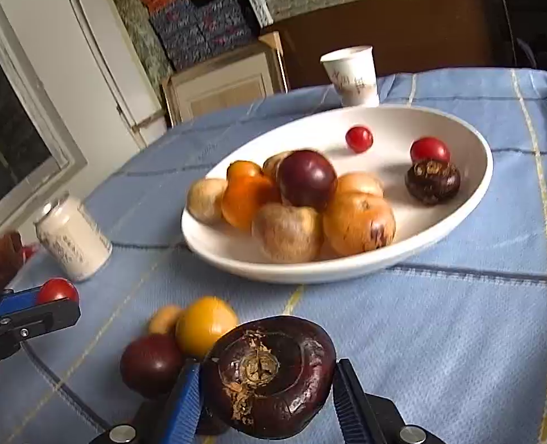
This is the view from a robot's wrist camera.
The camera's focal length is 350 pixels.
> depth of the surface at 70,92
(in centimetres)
approx. 127.9 centimeters
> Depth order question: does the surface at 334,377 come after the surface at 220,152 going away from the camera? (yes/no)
no
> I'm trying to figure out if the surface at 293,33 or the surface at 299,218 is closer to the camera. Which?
the surface at 299,218
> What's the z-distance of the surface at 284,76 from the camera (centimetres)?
approx. 130.2 centimeters
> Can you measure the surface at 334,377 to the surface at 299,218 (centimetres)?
approx. 11.6 centimeters
